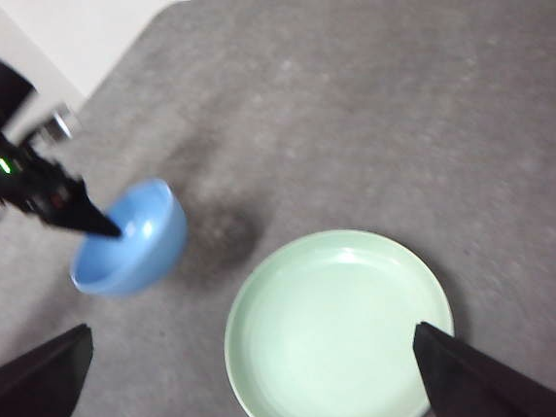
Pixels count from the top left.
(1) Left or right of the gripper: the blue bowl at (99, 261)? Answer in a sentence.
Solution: With respect to the fingers, the blue bowl at (99, 261) is located on the left.
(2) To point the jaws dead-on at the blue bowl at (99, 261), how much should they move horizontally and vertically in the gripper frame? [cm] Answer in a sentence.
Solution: To center the blue bowl at (99, 261) on the tool axis, the gripper moves 17.2 cm left and 13.8 cm down.
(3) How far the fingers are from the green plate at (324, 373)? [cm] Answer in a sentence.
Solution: The distance from the fingertips to the green plate at (324, 373) is 28.5 cm.
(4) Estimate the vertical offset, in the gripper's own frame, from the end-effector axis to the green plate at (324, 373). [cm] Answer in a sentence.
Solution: For the arm to point straight at the green plate at (324, 373), its up/down shift in the end effector's frame is 18.3 cm down.
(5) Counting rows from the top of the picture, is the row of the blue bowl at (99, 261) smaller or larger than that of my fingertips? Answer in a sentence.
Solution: The row number is smaller for the blue bowl at (99, 261).
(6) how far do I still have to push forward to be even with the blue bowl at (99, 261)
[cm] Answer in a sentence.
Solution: Along where the gripper points, the separation between its tips and the blue bowl at (99, 261) is 34.3 cm.
